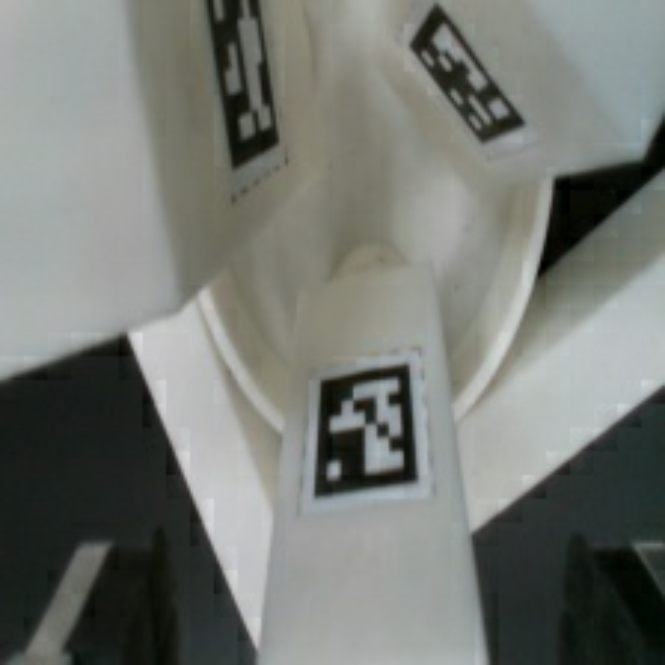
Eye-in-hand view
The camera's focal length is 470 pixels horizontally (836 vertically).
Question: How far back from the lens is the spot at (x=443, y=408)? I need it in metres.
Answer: That's 0.096 m.

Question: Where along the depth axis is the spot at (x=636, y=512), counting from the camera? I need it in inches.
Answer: Looks like 6.8 in.

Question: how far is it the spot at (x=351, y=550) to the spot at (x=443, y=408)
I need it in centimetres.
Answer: It's about 2.7 cm.

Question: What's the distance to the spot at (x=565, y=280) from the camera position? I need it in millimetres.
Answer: About 147 mm from the camera.

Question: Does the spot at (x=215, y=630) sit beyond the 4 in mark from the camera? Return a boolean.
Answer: true

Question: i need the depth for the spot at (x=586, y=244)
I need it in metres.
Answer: Close to 0.152 m.

